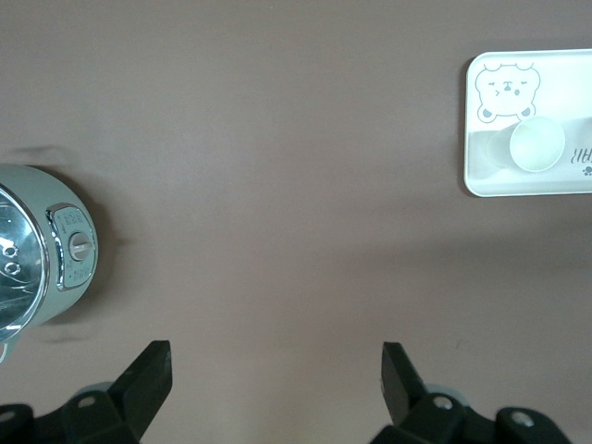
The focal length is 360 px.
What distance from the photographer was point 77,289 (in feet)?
1.721

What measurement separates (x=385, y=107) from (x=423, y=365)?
0.441m

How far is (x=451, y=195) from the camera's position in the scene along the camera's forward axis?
0.583 m

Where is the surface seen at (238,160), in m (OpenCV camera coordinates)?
(-0.097, -0.104, 0.571)

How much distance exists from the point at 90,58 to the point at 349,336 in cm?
60.8

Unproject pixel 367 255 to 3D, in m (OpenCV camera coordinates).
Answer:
(0.114, 0.049, 0.595)

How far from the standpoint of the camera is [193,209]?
1.904ft

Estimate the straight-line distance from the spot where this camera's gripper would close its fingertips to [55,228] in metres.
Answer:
0.443

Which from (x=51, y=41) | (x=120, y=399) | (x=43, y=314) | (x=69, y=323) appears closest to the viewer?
(x=120, y=399)

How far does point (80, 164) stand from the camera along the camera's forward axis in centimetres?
56.8

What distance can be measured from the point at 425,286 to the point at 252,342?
12.21 inches

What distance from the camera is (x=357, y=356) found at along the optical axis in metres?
0.618

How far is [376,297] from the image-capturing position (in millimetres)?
604

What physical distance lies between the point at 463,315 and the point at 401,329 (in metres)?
0.109

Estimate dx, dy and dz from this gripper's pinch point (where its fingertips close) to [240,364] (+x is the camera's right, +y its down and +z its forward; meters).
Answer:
(-0.091, 0.177, 0.453)

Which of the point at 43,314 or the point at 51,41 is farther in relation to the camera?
the point at 51,41

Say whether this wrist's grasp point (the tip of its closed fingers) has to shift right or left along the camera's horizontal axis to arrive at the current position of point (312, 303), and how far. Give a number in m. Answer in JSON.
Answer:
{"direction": "right", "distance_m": 0.033}

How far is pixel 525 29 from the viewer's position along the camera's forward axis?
1.808 feet

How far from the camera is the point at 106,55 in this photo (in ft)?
1.792

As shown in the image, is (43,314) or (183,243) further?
(183,243)

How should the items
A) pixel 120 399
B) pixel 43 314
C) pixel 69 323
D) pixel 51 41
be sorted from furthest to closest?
pixel 69 323 > pixel 51 41 > pixel 43 314 > pixel 120 399

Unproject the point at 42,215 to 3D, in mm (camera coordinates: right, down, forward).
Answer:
(-334, -14, 462)

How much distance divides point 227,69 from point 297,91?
0.372 feet

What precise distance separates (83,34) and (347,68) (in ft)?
1.334

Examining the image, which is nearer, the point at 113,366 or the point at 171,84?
the point at 171,84

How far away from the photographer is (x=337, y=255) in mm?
594

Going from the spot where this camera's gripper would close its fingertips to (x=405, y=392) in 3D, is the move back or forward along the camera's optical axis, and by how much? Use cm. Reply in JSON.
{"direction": "back", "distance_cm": 4.9}
